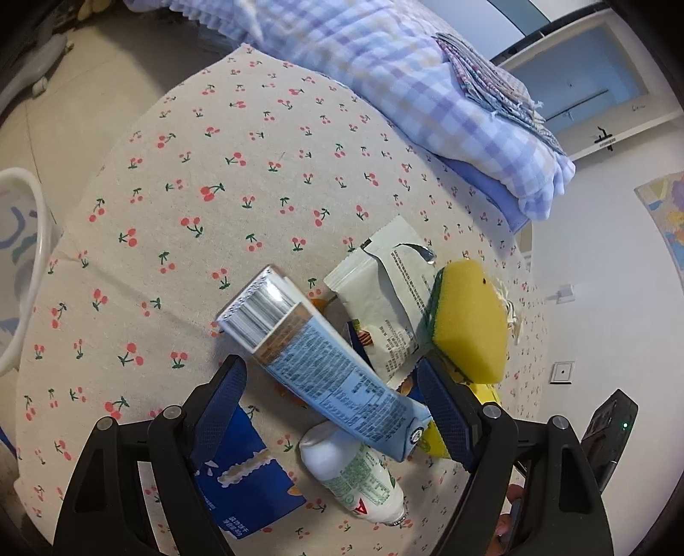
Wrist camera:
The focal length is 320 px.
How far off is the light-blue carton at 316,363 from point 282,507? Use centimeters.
They're about 10.5 cm apart.
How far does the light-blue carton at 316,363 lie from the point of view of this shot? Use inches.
About 4.1 in.
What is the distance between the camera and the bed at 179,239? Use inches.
Depth: 5.7 in.
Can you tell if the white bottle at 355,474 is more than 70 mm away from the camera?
yes
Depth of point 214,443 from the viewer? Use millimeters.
It's about 68 mm away.
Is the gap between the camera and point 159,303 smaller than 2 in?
no
